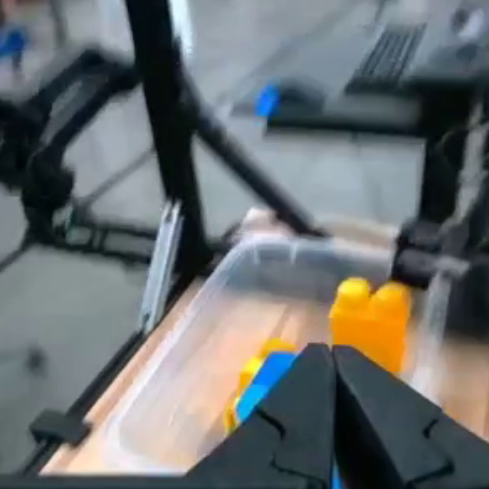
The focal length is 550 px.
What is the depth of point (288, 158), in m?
3.00
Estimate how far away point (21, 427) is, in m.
1.57
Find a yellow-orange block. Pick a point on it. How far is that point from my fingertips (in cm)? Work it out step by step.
Where the fingertips would meet: pixel (333, 367), depth ≈ 10.9 cm
Yellow-orange block: pixel (368, 313), depth ≈ 46.0 cm
Ahead = object depth − fingertip depth = 46.0 − 10.9 = 35.1 cm
Right of the fingertips ≈ 6.4 cm
Down from the fingertips ≈ 1.4 cm
Straight-line distance = √(ahead² + right² + down²) = √(35.1² + 6.4² + 1.4²) = 35.7 cm
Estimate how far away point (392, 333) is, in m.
0.46
